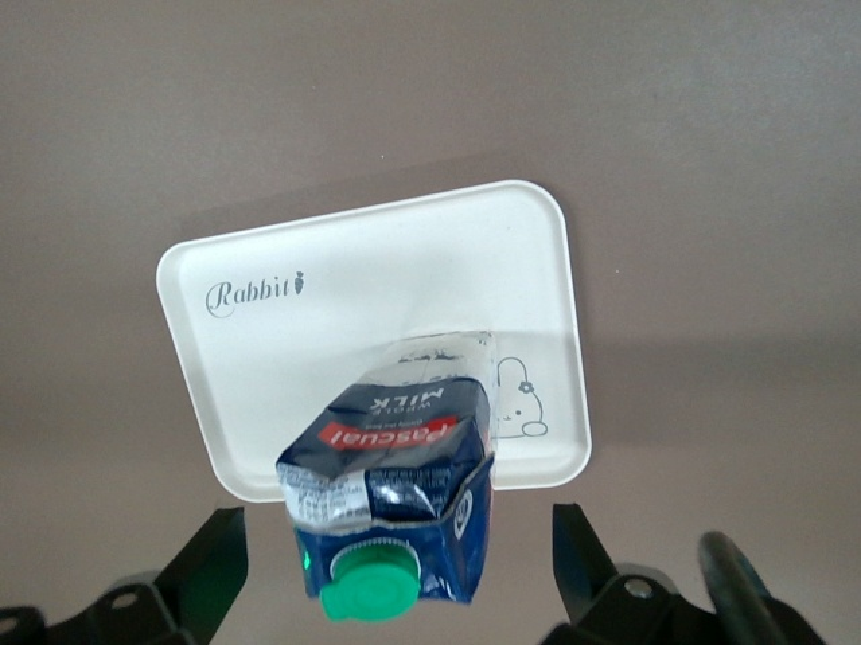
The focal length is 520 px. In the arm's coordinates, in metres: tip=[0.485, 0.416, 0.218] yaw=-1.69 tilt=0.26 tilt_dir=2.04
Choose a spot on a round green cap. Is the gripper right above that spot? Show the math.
Round green cap: pixel (374, 585)
Spot straight below the gripper: (407, 497)
Gap right in the picture ≈ -0.008 m
Gap up in the picture ≈ -0.024 m
Picture right, in the arm's axes = (cos(yaw), sin(yaw)) = (cos(-1.69), sin(-1.69)) = (-0.119, -0.993)
Picture up, in the arm's axes = (-sin(yaw), cos(yaw)) = (0.993, -0.119)
Move = gap right × picture right + gap up × picture up = -0.008 × (-0.119, -0.993) + (-0.024) × (0.993, -0.119) = (-0.023, 0.011) m
Goal = tip + move = (0.485, 0.416) + (-0.023, 0.011) = (0.462, 0.427) m
Distance to move = √((-0.023)² + 0.011²) = 0.025 m
Lined up (within 0.02 m)? 0.025 ≥ 0.02, so no
